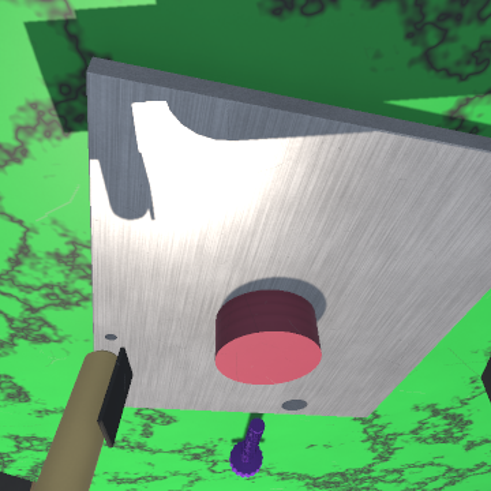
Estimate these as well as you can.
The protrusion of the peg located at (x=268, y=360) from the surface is 0.020 m.
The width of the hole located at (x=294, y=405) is 0.016 m.
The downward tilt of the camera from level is 43 deg.
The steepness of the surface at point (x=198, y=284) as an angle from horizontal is 0 deg.
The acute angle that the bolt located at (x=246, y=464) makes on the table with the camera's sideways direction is 83 deg.
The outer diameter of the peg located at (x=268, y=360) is 0.046 m.
